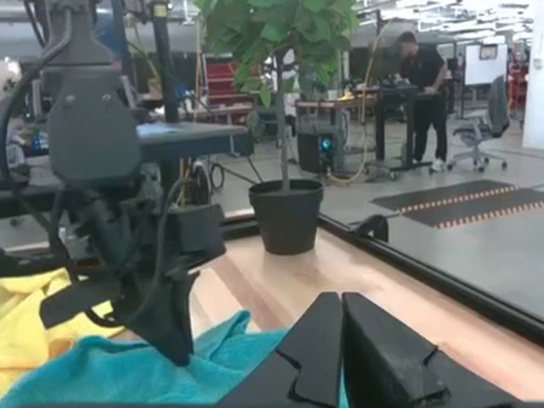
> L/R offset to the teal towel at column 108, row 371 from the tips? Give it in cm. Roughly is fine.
left: 18 cm
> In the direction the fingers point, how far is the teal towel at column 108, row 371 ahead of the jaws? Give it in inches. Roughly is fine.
10 in
